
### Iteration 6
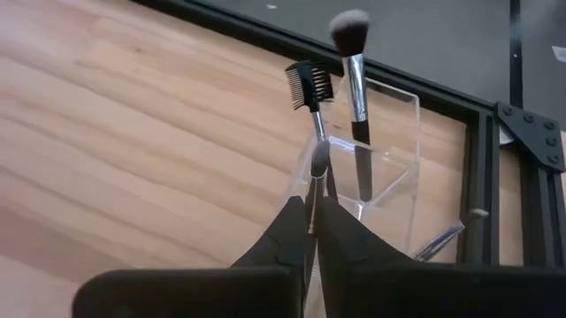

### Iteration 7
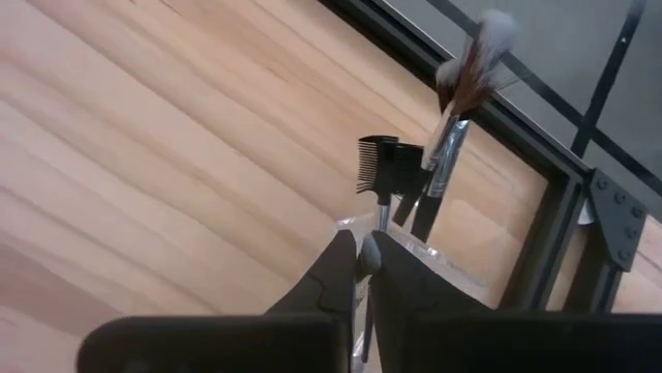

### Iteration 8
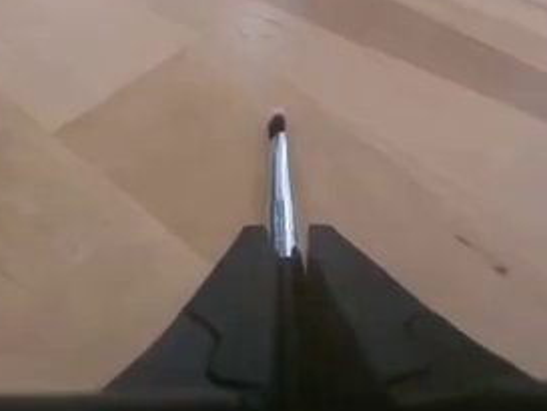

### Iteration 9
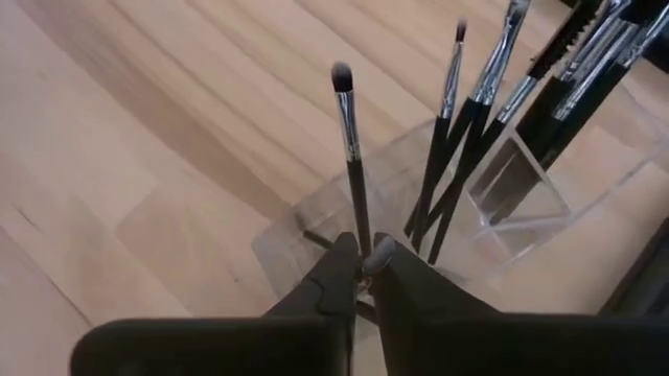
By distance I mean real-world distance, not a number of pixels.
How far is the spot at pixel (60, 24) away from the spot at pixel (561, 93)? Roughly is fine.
About 34 centimetres, straight-line.
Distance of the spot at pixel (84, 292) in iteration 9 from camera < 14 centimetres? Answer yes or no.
no
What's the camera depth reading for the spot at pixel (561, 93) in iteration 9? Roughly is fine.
The depth is 16 centimetres.
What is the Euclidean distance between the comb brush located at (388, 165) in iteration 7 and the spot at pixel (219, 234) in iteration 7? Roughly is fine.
I'd say 13 centimetres.
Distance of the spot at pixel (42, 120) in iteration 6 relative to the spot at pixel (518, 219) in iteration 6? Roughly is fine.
Roughly 43 centimetres in a straight line.
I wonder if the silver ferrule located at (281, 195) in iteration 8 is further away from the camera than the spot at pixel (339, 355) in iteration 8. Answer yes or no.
yes
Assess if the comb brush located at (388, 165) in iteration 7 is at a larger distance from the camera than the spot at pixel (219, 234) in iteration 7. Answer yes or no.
no
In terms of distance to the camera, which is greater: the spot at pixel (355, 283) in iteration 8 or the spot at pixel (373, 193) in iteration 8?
The spot at pixel (373, 193) in iteration 8 sits farther back.
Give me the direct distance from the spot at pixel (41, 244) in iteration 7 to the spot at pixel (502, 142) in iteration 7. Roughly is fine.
Somewhere around 33 centimetres.
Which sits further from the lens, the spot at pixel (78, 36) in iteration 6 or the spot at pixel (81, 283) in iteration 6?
The spot at pixel (78, 36) in iteration 6.
